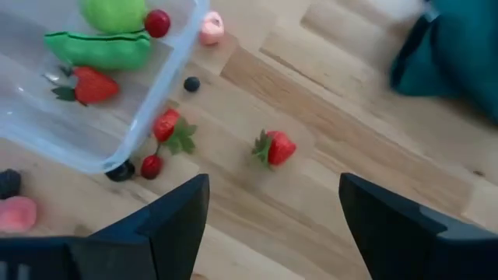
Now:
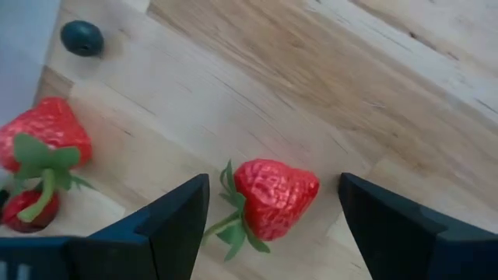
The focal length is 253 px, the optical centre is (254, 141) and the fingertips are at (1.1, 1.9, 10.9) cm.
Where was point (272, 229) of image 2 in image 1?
[282, 156]
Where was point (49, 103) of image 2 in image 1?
[171, 111]
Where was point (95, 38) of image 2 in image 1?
[197, 85]
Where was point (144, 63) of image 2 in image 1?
[217, 96]
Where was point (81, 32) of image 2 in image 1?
[193, 81]
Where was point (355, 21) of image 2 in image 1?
[306, 83]
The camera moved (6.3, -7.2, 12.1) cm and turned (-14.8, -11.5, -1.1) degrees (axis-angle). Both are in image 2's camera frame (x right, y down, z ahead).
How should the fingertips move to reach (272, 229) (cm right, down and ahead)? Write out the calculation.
In image 1: (282, 156)
Lens distortion: small
Without the rotation = (282, 156) rotated by (14.8, 11.5, 1.1) degrees = (337, 90)
Parallax in y = 90 − 229 = -139 px
Pixels from centre = 90 − 141 = -51 px
Depth = (focal length × move down − pixels from centre × move ahead) ÷ parallax = (253 × (-7.2) − (-51) × 12.1) ÷ (-139) = (-1821.6 − (-617.1)) ÷ (-139) = -1204.5 ÷ (-139) = 8.7 cm
Right of the camera = (x − centre x) × depth ÷ focal length = (272 − 254) × 8.7 ÷ 253 = 0.6 cm
Down from the camera = (y − centre y) × depth ÷ focal length = (229 − 141) × 8.7 ÷ 253 = 3.0 cm
From the fingertips = (right, down, depth) − fingertips = (0.6, 3.0, 8.7) − (1.1, 1.9, 10.9) = (-0.5, 1.1, -2.2) cm
If I closed now, would that point be between the fingertips? maybe
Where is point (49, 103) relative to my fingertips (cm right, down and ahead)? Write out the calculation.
In image 1: (171, 111)
Lens distortion: small
Without the rotation = (171, 111) rotated by (14.8, 11.5, 1.1) degrees = (222, 43)
Parallax in x = 222 − 49 = 173 px
Pixels from centre = 222 − 254 = -32 px
Depth = (focal length × move right − pixels from centre × move ahead) ÷ parallax = (253 × 6.3 − (-32) × 12.1) ÷ 173 = (1593.9 − (-387.2)) ÷ 173 = 1981.1 ÷ 173 = 11.5 cm
Right of the camera ≈ -9.5 cm
Down from the camera ≈ -1.7 cm
From the fingertips = (right, down, depth) − fingertips = (-9.5, -1.7, 11.5) − (1.1, 1.9, 10.9) = (-10.6, -3.6, 0.6) cm
If I closed now, would that point be between the fingertips? no
